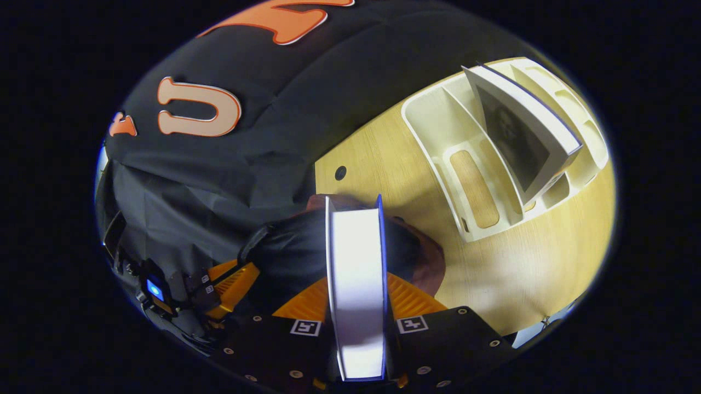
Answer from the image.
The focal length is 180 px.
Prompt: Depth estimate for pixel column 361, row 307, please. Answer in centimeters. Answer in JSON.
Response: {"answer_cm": 9.5}

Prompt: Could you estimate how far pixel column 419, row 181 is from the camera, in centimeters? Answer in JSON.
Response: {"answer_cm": 39.0}

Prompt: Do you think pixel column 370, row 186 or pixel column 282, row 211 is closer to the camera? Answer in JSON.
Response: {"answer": "pixel column 370, row 186"}

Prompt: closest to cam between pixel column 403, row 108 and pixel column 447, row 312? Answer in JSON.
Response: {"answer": "pixel column 447, row 312"}

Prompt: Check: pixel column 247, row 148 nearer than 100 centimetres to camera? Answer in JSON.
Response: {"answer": true}

